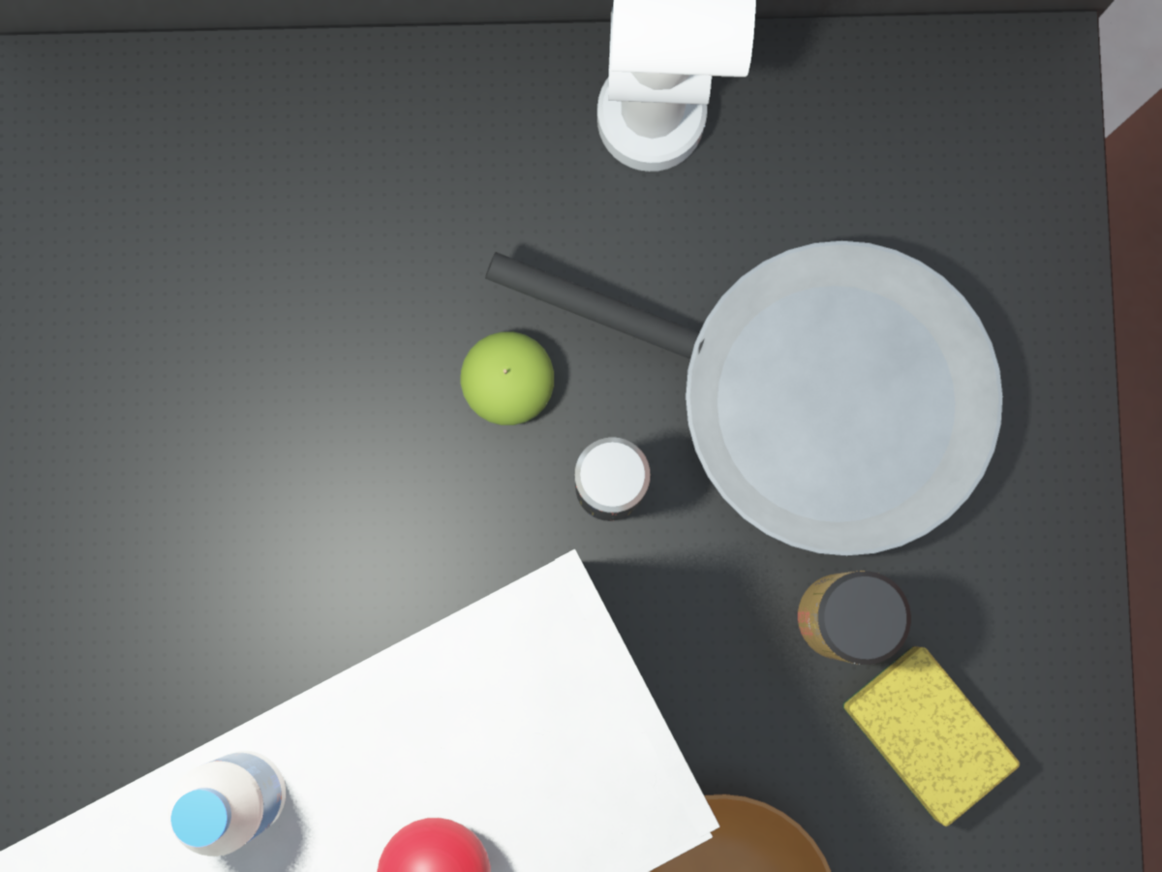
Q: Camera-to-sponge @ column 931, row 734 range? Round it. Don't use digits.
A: Four feet
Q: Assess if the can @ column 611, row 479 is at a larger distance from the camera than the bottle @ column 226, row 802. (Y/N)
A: Y
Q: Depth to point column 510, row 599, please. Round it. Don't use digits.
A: Three feet
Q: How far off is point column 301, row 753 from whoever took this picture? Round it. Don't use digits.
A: Three feet
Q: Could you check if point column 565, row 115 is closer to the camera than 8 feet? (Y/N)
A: Y
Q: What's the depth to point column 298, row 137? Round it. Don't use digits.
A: Five feet
